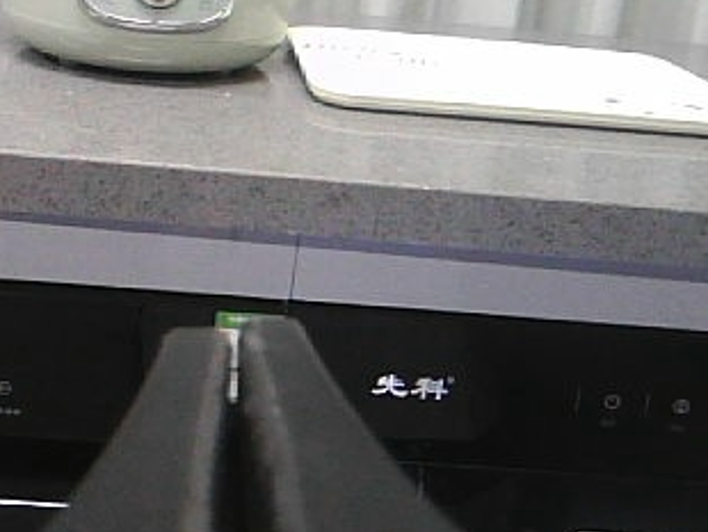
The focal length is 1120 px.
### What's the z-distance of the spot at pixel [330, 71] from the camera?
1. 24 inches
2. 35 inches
2.

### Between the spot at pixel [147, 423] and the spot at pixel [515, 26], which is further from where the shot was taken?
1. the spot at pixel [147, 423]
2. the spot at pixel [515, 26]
2.

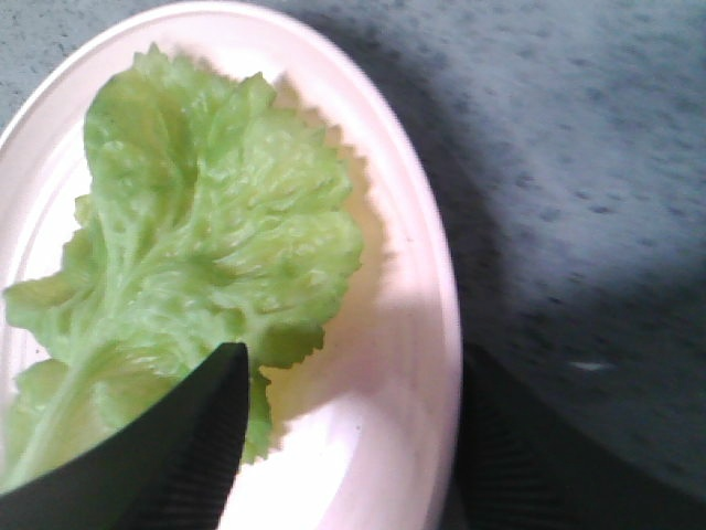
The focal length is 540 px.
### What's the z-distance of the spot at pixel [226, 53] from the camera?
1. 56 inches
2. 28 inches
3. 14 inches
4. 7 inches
4.

